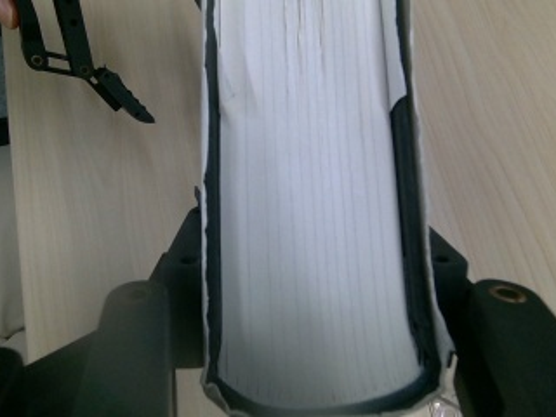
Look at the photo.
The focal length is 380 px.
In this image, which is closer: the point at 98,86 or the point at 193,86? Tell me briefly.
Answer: The point at 98,86 is the nearer one.
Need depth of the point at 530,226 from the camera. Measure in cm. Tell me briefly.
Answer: I'd say 28.2 centimeters.
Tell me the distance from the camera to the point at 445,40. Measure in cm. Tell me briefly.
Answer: The depth is 31.7 centimeters.
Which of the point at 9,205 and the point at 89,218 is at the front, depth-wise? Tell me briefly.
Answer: It's the point at 89,218.
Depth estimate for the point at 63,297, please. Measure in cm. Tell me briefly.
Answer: It's roughly 26.3 centimeters from the lens.
